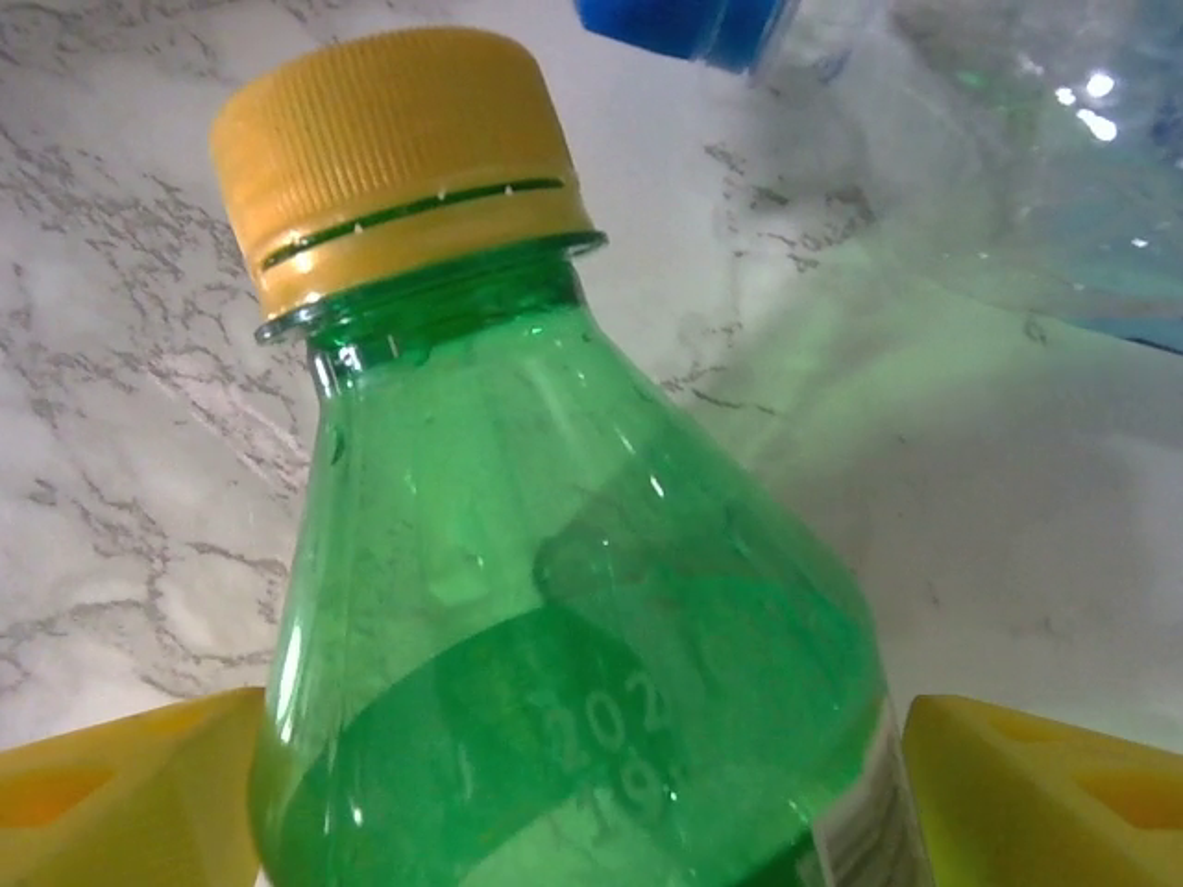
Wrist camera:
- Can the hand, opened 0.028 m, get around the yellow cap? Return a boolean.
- True
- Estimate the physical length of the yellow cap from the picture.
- Around 0.028 m.
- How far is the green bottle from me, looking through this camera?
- Around 0.052 m.
